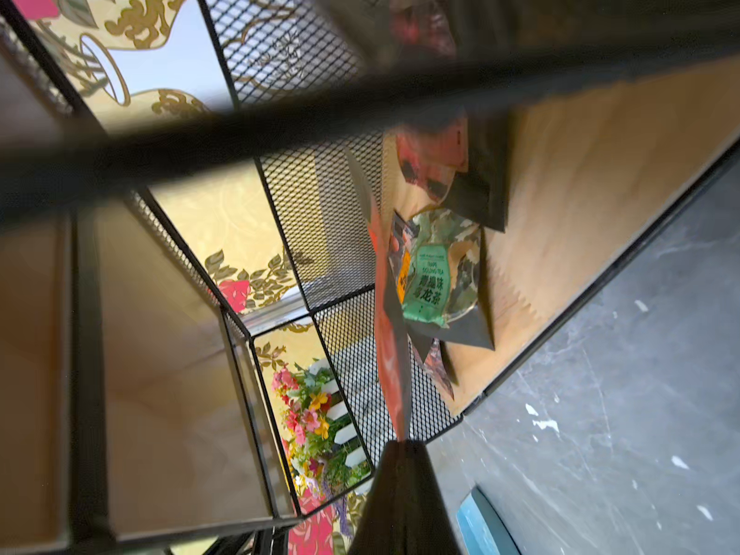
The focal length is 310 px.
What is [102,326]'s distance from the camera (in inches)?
4.11

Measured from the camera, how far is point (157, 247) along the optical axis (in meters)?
0.180

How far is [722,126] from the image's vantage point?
0.067m

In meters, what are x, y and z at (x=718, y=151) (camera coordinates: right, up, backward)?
(0.086, 0.029, -0.069)

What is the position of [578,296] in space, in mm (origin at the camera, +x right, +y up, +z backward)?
(85, -7, -119)

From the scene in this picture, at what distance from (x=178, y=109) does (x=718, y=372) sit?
521mm

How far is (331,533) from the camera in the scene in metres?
0.618

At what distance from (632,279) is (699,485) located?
0.251 ft

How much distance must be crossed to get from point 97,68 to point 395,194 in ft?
1.184

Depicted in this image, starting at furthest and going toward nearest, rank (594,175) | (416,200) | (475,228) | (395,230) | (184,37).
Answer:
(184,37)
(395,230)
(416,200)
(475,228)
(594,175)

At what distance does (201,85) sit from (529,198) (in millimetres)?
430

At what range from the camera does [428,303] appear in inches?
7.06

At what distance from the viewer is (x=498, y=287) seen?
159 mm

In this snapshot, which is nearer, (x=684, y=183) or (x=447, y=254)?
(x=684, y=183)

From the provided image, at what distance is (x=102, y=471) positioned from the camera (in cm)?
8.0

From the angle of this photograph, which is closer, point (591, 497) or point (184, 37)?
point (591, 497)

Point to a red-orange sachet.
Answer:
(387, 327)

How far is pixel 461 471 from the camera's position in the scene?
360mm
